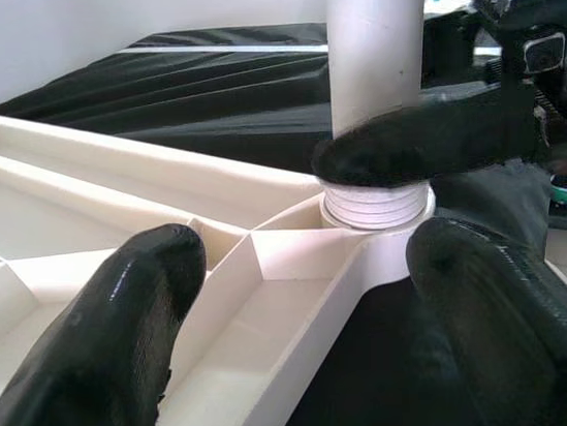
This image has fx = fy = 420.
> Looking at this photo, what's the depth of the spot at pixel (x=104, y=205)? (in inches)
11.5 inches
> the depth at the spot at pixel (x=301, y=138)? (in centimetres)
39.3 centimetres
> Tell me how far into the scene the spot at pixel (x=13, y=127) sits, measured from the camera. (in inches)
16.7 inches
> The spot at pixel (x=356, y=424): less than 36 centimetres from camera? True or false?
true
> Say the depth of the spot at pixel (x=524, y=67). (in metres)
0.152 metres
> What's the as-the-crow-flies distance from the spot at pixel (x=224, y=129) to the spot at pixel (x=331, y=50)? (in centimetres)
27.4 centimetres
